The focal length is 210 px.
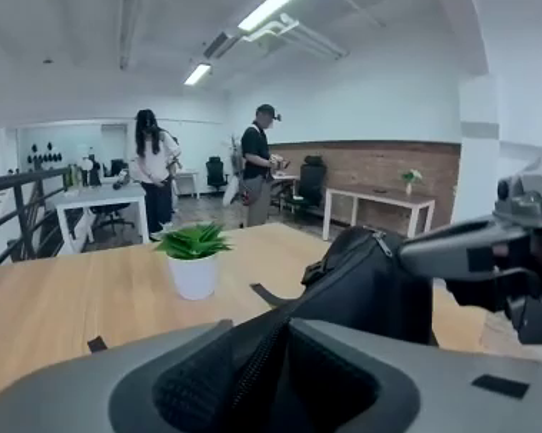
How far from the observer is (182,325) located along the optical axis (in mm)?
326

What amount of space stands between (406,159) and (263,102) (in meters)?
3.092

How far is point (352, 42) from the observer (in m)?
2.585

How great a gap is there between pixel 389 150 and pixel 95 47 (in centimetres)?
561.9

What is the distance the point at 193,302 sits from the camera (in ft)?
1.273

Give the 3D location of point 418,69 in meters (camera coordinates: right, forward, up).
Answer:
(1.826, 2.071, 1.805)

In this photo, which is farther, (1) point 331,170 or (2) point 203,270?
(1) point 331,170

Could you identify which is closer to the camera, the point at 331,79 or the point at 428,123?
the point at 428,123

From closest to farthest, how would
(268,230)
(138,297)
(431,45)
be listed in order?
(138,297) → (268,230) → (431,45)

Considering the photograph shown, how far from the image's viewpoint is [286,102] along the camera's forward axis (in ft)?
12.415

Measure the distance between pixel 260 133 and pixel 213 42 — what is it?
206.3cm

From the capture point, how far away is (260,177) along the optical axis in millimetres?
2254

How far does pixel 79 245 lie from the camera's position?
1.944 metres

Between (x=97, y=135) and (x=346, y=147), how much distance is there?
537.2 cm

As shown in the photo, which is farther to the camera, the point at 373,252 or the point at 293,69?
the point at 293,69

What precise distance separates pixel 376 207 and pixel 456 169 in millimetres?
1131

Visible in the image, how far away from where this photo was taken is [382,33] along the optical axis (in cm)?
223.6

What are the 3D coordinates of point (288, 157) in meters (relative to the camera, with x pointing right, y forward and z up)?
(0.331, 4.029, 1.120)

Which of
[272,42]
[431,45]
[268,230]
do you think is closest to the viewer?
[268,230]

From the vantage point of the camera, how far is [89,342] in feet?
0.810

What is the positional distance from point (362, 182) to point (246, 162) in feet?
5.879

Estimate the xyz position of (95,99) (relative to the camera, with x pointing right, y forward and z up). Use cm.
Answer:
(-403.3, 374.4, 273.8)

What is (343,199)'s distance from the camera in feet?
10.638
